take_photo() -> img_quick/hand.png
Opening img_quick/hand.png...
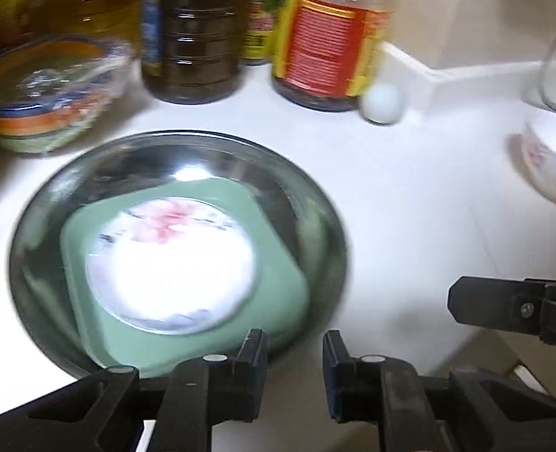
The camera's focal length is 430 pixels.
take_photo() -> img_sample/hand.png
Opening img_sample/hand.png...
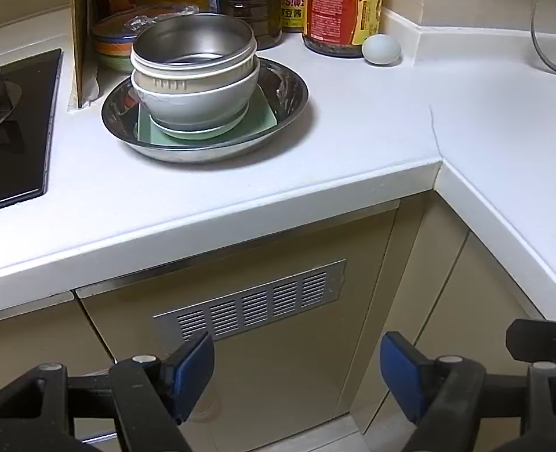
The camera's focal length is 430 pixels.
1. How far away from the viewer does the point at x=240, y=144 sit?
15.1 inches.
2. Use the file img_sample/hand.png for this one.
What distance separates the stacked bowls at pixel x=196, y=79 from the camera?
13.7 inches.
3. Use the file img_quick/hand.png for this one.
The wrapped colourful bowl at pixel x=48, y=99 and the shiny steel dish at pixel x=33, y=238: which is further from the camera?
The wrapped colourful bowl.
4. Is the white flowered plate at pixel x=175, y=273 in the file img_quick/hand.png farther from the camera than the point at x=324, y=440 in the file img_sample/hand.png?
No.
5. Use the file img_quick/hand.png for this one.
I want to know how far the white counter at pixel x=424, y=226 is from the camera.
13.4 inches.
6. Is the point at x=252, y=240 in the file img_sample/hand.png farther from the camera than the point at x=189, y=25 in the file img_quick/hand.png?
Yes.
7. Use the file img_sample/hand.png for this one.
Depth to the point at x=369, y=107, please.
19.1 inches.
